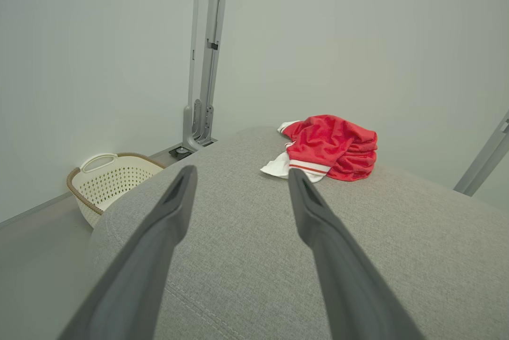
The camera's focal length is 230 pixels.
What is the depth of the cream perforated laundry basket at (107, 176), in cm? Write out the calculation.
Actual span ≈ 22.7 cm
Opposite edges: (77, 202), (137, 153)
Span in pixels = √((137 − 77)² + (202 − 153)²) = 77 px
Distance = focal length × actual span ÷ span in pixels = 230 × 22.7 ÷ 77 = 67.8 cm
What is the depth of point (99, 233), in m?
0.278
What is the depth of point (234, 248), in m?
0.256
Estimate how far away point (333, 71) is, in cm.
74.3
